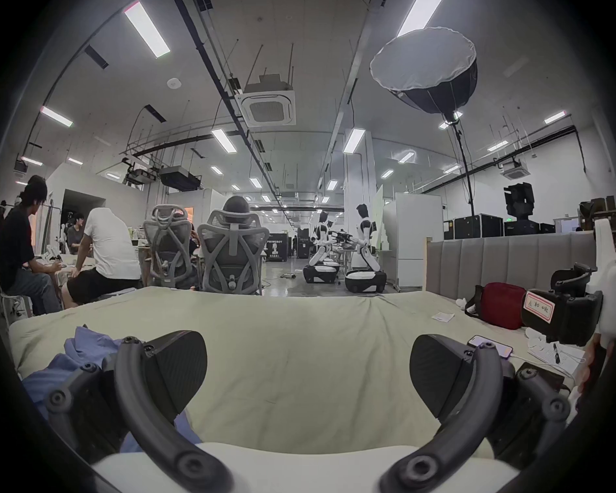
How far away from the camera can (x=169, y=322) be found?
0.545 meters

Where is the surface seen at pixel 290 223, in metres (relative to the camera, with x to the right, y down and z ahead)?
(-0.701, -0.942, 7.540)

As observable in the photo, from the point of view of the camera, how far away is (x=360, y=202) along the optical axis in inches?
236.37

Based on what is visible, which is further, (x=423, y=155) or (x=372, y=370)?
(x=423, y=155)

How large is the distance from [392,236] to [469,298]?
9.235 ft

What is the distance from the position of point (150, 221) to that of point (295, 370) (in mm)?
1683

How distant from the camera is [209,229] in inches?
43.26

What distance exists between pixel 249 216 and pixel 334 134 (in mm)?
4889

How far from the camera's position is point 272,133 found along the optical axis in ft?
18.688

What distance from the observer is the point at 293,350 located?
0.481 m

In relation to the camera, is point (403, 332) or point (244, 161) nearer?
point (403, 332)

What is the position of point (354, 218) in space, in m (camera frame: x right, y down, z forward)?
(1.544, -0.917, 6.007)

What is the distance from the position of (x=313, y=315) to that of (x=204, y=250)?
2.917 feet

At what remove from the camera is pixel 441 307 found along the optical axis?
2.428ft

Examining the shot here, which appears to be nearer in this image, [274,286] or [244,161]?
[274,286]

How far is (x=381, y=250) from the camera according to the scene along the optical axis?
137.12 inches

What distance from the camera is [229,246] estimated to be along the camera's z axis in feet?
3.833

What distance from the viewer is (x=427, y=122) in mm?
4343

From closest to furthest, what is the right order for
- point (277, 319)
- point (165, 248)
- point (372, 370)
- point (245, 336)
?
1. point (372, 370)
2. point (245, 336)
3. point (277, 319)
4. point (165, 248)

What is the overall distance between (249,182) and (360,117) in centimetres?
517.4

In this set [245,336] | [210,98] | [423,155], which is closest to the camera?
[245,336]

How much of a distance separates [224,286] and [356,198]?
221.25 inches

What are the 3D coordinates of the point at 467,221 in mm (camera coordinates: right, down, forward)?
(3553, -564, 3114)
